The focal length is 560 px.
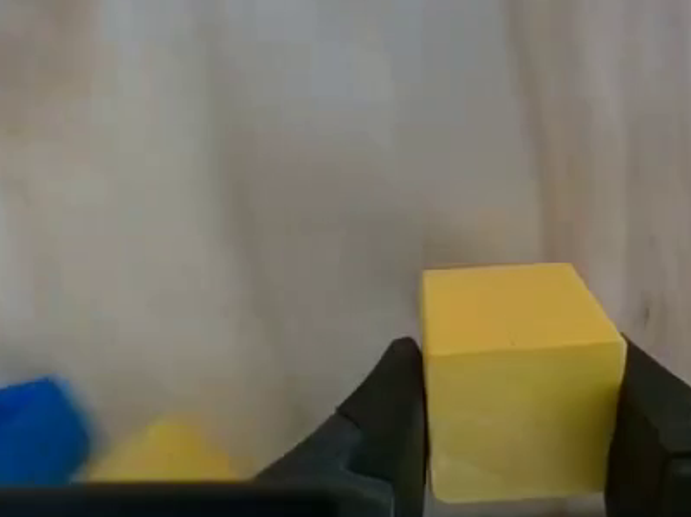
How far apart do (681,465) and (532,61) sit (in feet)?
0.241

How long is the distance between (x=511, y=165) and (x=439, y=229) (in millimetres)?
20

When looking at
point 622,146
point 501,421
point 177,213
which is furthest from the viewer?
point 177,213

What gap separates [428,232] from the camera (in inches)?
4.56

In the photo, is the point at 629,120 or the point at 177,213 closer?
the point at 629,120

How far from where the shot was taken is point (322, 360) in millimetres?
132

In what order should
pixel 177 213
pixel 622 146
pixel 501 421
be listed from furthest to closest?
pixel 177 213, pixel 622 146, pixel 501 421

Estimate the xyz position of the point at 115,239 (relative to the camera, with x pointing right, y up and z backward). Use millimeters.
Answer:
(-49, 4, -128)

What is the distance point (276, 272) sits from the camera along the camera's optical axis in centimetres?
12.5

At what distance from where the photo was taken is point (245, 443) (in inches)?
5.75

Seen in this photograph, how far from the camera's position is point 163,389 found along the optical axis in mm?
143

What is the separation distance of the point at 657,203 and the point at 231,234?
0.289 ft

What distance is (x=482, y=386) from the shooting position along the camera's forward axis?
80 millimetres

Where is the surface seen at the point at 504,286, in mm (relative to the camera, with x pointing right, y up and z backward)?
(28, -5, -96)

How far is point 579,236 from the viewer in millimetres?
110

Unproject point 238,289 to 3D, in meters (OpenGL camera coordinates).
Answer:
(-0.023, -0.007, -0.129)

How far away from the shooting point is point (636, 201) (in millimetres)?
105

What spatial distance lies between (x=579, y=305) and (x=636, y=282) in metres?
0.036

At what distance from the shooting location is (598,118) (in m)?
0.101

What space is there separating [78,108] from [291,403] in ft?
0.256

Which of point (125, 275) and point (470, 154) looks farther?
point (125, 275)

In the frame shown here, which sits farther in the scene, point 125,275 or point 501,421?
point 125,275
